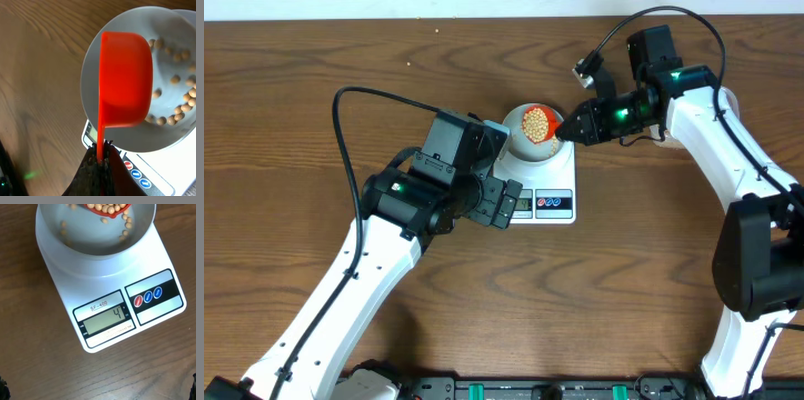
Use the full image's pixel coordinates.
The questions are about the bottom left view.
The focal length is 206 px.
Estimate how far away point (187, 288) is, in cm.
29.4
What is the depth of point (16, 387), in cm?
26.5
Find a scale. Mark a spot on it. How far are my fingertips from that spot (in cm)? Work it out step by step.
Where the fingertips would meet: pixel (98, 390), depth ≈ 9.5 cm
Scale: pixel (111, 286), depth ≈ 26.2 cm
Forward = object depth − fingertip depth = 26.2 − 9.5 = 16.7 cm
Right of the fingertips ≈ 1.5 cm
Down from the fingertips ≈ -7.4 cm
Total distance = √(forward² + right² + down²) = √(16.7² + 1.5² + (-7.4)²) = 18.3 cm
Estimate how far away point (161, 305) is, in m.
0.27
